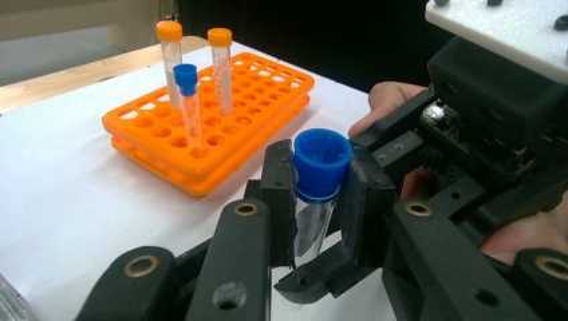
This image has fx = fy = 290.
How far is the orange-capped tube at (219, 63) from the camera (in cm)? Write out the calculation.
Physical size ≈ 8.1 cm
Opposite edges: (219, 28), (219, 113)
Size in the image = 113 - 28 = 85 px
Distance from the camera = focal length · physical size / size in the image = 290 · 8.1 / 85 = 27.6 cm
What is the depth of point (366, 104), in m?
0.460
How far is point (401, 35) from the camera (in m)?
0.913
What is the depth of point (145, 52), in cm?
54.1
